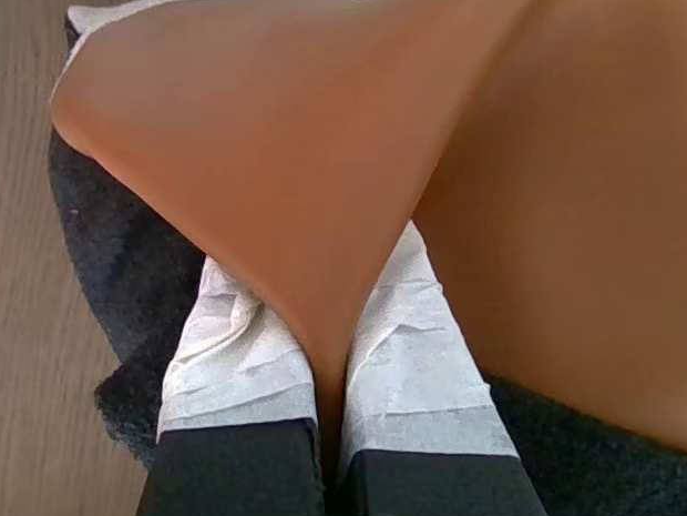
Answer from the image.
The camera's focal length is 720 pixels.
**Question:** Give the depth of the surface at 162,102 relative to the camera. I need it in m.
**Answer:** 0.140 m

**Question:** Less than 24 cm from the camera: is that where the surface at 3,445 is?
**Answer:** no

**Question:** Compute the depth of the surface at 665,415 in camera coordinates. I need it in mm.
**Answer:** 138 mm

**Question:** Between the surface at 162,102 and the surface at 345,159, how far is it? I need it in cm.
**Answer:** 4.7 cm

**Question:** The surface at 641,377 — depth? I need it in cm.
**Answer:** 14.1 cm

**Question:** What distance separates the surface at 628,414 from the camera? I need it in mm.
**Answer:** 140 mm

